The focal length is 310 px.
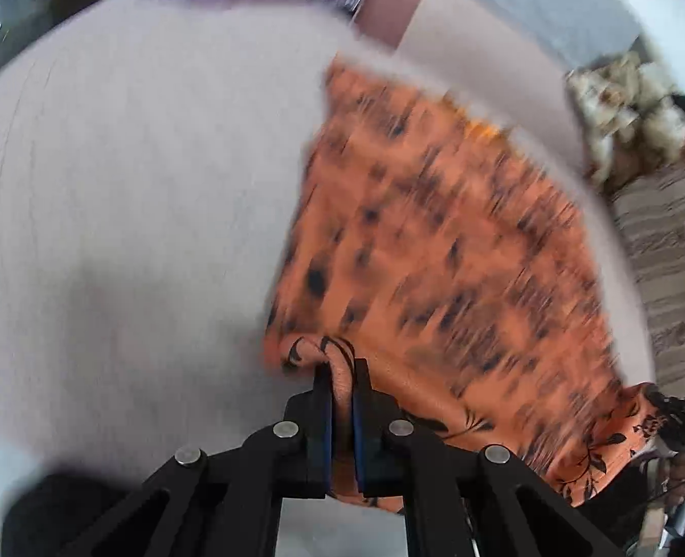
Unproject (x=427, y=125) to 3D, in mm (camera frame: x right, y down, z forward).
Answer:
(98, -176, 322)

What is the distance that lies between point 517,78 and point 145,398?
2.729 feet

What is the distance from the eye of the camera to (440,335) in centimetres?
20.0

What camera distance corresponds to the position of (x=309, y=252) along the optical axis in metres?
0.185

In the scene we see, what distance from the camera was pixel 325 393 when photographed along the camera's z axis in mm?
94

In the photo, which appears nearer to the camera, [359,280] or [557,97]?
[359,280]

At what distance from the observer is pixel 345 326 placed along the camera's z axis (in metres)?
0.176

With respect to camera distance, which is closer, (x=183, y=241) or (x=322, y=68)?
(x=183, y=241)

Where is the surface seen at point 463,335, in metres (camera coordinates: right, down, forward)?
(0.085, 0.039, 0.206)

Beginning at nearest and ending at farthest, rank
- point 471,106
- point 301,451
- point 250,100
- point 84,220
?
point 301,451 < point 84,220 < point 250,100 < point 471,106

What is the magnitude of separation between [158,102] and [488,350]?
1.082 feet

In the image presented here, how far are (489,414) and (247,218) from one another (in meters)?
0.207

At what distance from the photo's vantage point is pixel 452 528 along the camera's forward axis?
0.136 ft

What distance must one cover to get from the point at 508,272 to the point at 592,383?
0.625ft

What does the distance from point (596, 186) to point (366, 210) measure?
922 millimetres

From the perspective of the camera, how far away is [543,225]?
13.47 inches

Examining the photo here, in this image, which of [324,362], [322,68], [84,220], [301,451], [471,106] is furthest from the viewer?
[471,106]

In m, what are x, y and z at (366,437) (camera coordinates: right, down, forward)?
(0.006, 0.042, 0.075)

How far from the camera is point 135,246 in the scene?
14.3 cm

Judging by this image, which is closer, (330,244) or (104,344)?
(104,344)

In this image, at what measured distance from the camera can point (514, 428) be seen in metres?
0.193

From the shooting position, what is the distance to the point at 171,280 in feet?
0.471

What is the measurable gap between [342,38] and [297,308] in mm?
525
